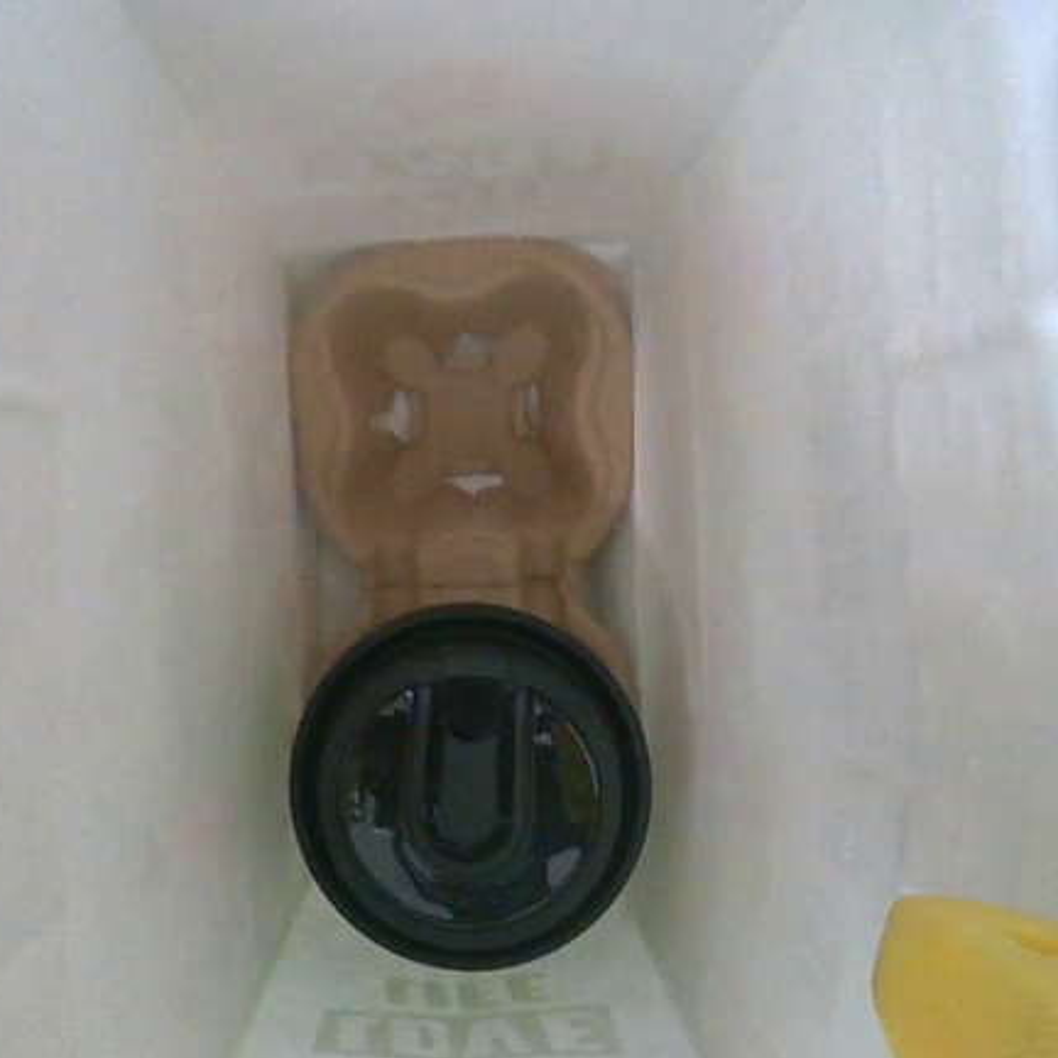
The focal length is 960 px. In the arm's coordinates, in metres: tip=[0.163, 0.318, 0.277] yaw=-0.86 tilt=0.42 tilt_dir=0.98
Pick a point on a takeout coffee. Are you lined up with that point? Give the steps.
Takeout coffee: at (466, 787)
Where the gripper would land: (469, 720)
Gap right in the picture ≈ -0.001 m
Gap up in the picture ≈ -0.016 m
Picture right, in the arm's axes = (cos(yaw), sin(yaw)) = (cos(-0.86), sin(-0.86)) = (0.652, -0.758)
Picture up, in the arm's axes = (-sin(yaw), cos(yaw)) = (0.758, 0.652)
Move = gap right × picture right + gap up × picture up = -0.001 × (0.652, -0.758) + (-0.016) × (0.758, 0.652) = (-0.013, -0.010) m
Target = tip + move = (0.163, 0.318) + (-0.013, -0.010) = (0.150, 0.308) m
Length of the move = √((-0.013)² + (-0.010)²) = 0.016 m
Lined up (within 0.02 m)? 0.016 < 0.02, so yes
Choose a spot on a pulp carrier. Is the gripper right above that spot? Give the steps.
Pulp carrier: at (466, 420)
Where the gripper would land: (469, 720)
Gap right in the picture ≈ -0.006 m
Gap up in the picture ≈ 0.084 m
Picture right, in the arm's axes = (cos(yaw), sin(yaw)) = (cos(-0.86), sin(-0.86)) = (0.652, -0.758)
Picture up, in the arm's axes = (-sin(yaw), cos(yaw)) = (0.758, 0.652)
Move = gap right × picture right + gap up × picture up = -0.006 × (0.652, -0.758) + 0.084 × (0.758, 0.652) = (0.060, 0.059) m
Target = tip + move = (0.163, 0.318) + (0.060, 0.059) = (0.223, 0.377) m
Length of the move = √(0.060² + 0.059²) = 0.084 m
Lined up (within 0.02 m)? 0.084 ≥ 0.02, so no
